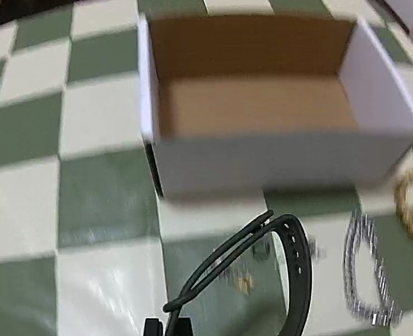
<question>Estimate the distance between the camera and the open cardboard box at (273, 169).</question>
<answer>0.224 metres.</answer>
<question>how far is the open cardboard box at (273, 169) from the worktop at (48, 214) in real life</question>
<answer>0.165 metres.</answer>
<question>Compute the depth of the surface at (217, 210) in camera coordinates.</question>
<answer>0.241 metres.</answer>
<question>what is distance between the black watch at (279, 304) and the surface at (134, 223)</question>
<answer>0.114 metres.</answer>
